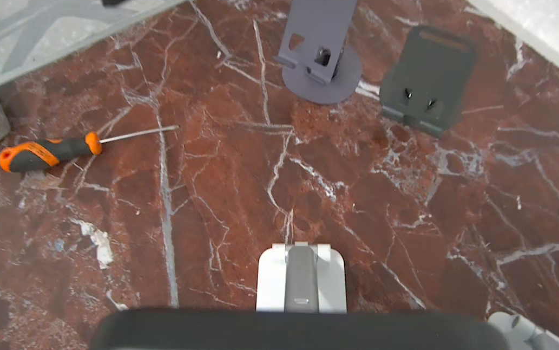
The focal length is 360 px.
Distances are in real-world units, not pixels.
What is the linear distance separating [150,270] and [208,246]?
0.047 m

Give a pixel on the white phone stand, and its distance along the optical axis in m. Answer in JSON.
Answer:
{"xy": [301, 280], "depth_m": 0.244}

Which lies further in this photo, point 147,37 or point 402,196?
point 147,37

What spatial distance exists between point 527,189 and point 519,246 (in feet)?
0.172

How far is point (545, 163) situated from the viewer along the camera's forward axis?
0.325 m

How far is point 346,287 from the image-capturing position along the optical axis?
28.8 centimetres

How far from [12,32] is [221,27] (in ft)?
0.836

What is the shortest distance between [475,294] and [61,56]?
18.63 inches

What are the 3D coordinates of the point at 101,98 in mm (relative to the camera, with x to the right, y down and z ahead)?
(-184, -75, 380)

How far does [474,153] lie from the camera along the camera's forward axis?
0.333 meters

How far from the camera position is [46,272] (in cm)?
30.7

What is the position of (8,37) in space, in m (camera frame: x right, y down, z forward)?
(-0.327, -0.156, 0.441)

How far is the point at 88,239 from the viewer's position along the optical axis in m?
0.317

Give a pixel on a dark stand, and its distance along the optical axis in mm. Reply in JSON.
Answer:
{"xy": [426, 79], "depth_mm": 310}

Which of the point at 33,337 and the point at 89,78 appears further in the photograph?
the point at 89,78

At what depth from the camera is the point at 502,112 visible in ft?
1.148

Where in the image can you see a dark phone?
(301, 338)

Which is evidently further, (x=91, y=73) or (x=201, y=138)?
(x=91, y=73)

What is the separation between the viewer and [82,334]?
28.6cm

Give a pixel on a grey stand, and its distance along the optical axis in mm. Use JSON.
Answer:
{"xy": [320, 47], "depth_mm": 325}

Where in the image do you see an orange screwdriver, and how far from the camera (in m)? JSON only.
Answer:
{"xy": [47, 153], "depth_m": 0.331}

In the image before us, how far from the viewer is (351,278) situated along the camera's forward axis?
0.956ft
